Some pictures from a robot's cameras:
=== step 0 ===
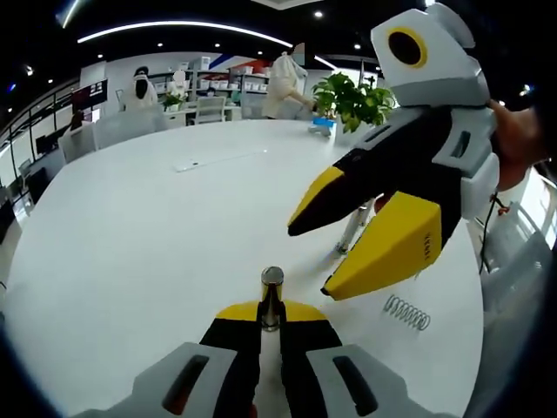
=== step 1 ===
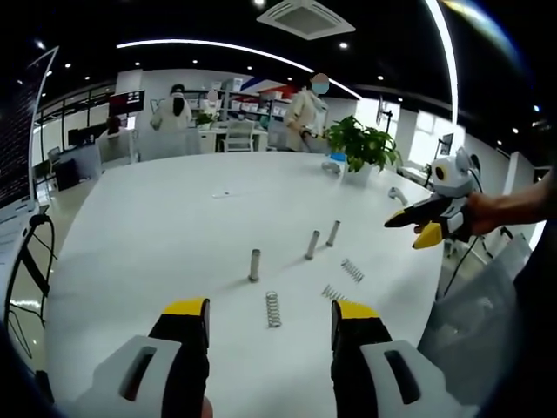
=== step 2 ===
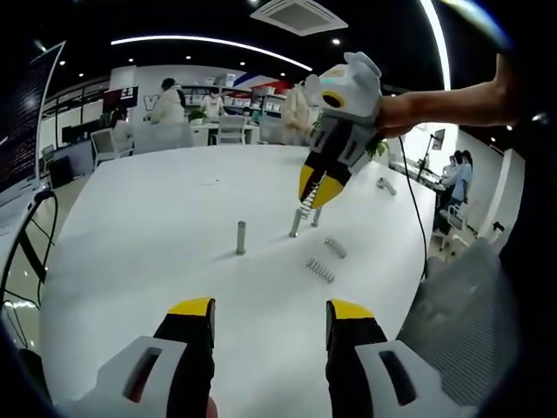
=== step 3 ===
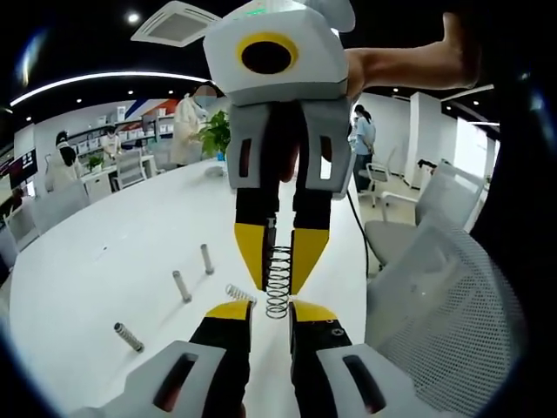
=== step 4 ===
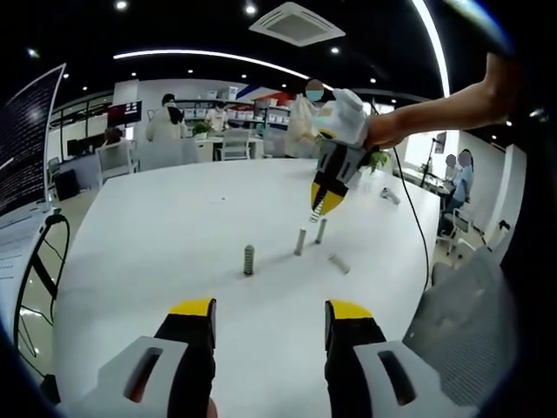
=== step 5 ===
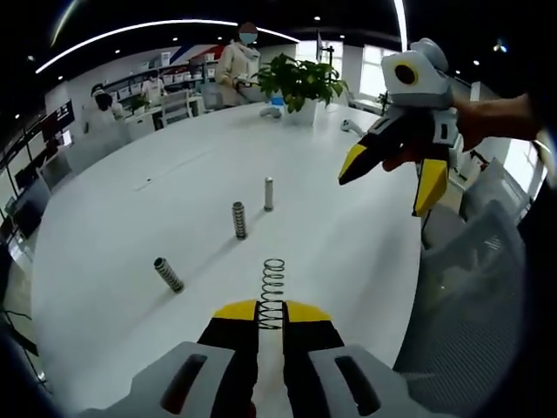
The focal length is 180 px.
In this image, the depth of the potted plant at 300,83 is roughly 23.1 inches.
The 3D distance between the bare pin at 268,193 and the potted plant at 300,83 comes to 23.3 inches.
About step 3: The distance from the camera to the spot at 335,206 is 22.9 inches.
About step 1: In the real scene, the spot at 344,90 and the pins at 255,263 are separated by 273.0 inches, point to point.
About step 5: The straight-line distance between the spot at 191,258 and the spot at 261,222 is 4.7 inches.
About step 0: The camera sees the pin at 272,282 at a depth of 3.5 inches.
